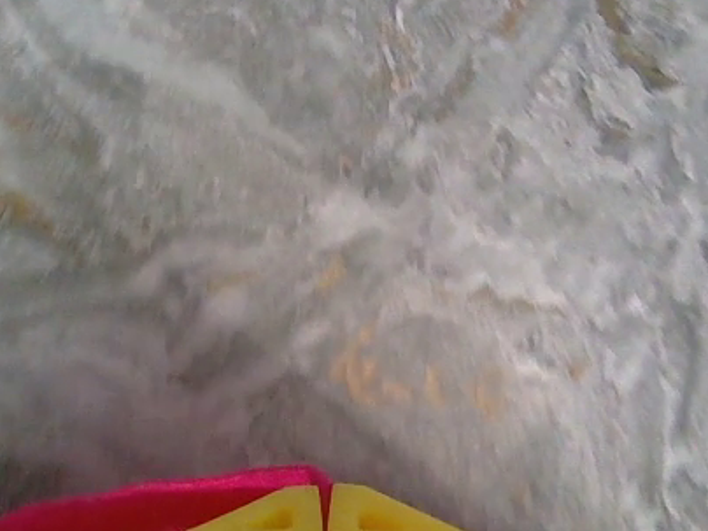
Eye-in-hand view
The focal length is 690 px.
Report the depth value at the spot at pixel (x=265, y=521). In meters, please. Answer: 0.079 meters
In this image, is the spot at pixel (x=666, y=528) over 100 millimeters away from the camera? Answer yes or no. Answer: Yes
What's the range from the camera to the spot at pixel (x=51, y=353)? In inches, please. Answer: 6.4 inches
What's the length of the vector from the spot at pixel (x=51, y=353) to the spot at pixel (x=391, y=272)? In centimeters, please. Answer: 9.1 centimeters
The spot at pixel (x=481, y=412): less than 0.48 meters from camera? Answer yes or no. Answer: Yes
